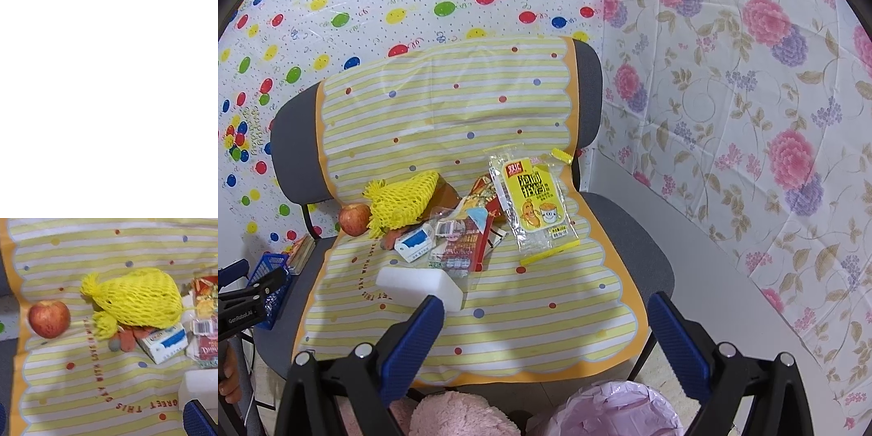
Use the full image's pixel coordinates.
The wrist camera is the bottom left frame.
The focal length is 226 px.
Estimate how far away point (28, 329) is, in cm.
44.8
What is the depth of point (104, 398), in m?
0.309
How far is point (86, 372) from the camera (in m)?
0.352
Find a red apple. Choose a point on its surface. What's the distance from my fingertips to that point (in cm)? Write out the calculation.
Where the fingertips would meet: pixel (93, 399), depth ≈ 13.1 cm
Red apple: pixel (49, 318), depth ≈ 39.6 cm
Ahead = object depth - fingertip depth = 39.6 - 13.1 = 26.5 cm
Right of the fingertips ≈ -7.8 cm
Down from the fingertips ≈ -7.6 cm
Total distance = √(ahead² + right² + down²) = √(26.5² + (-7.8)² + (-7.6)²) = 28.7 cm
